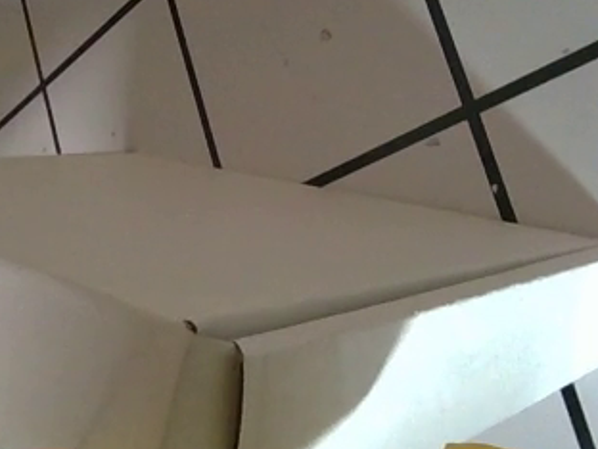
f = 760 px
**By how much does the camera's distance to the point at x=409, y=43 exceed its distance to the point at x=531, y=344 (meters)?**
Approximately 0.066 m

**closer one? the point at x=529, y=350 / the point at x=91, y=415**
The point at x=91, y=415

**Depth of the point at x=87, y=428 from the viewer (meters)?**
Approximately 0.104 m

